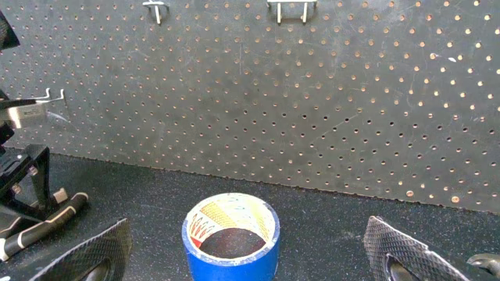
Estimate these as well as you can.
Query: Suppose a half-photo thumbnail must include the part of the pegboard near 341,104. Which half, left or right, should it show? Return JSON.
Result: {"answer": "right"}
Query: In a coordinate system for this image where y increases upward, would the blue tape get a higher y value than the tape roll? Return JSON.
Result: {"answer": "no"}
